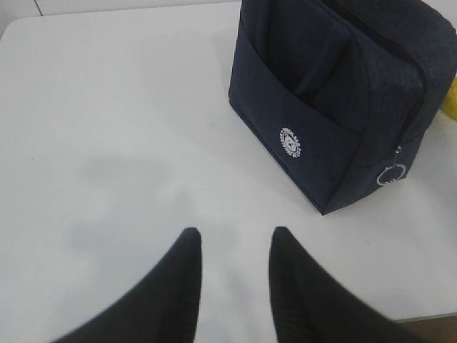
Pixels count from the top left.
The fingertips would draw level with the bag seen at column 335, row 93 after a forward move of 20 cm.
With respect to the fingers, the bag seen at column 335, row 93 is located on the right.
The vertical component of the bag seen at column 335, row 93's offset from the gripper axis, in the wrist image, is 2 cm up.
